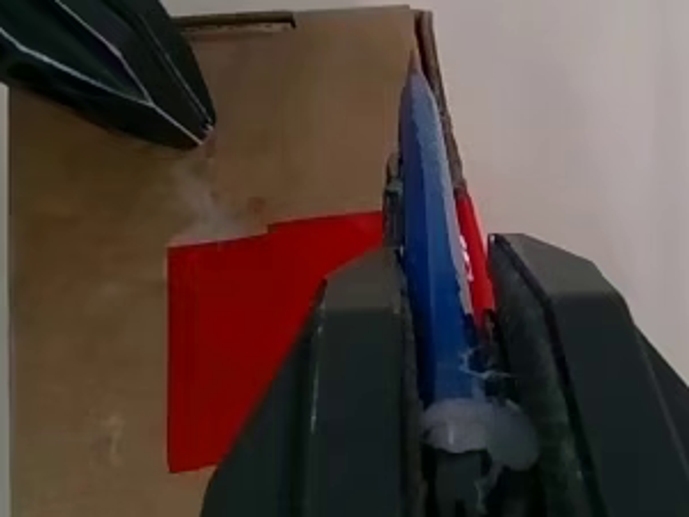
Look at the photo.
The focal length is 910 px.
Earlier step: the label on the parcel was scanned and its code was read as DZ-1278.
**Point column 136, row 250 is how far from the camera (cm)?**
The camera is separated from point column 136, row 250 by 17.4 cm.

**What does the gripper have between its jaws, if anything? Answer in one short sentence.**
It has a long, narrow blue object between its jaws.

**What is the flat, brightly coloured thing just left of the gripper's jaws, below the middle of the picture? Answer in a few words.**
A red patch on brown cardboard

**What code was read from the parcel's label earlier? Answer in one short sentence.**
The code read from the label was DZ-1278.

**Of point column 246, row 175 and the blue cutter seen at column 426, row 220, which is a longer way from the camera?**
Between point column 246, row 175 and the blue cutter seen at column 426, row 220, the more distant from the lens is point column 246, row 175.

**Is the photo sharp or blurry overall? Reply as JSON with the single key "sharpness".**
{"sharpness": "blurry"}

